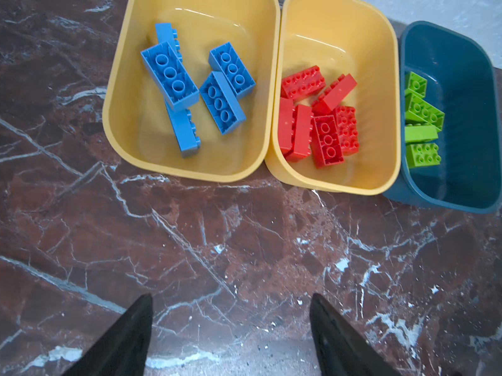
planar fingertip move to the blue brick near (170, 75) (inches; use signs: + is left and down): [+2.5, -3.4]
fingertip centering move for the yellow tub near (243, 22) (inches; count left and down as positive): [-0.9, -5.9]
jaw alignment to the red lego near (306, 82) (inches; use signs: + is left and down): [-4.3, -3.0]
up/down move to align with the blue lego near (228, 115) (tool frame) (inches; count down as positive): -1.8
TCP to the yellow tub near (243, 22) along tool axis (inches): 12.0
